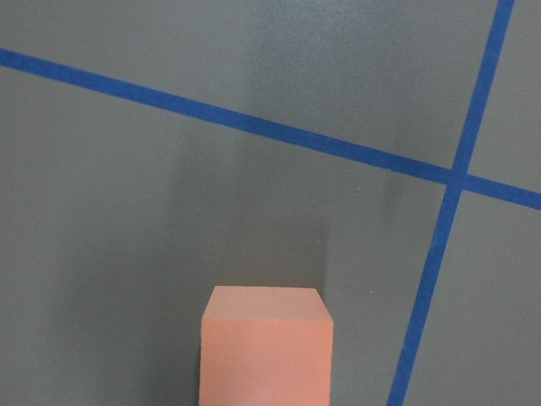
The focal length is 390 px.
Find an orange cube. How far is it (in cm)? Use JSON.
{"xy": [267, 336], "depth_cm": 18.4}
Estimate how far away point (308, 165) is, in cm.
24.2
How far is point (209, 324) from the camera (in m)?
0.18
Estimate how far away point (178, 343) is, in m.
0.24
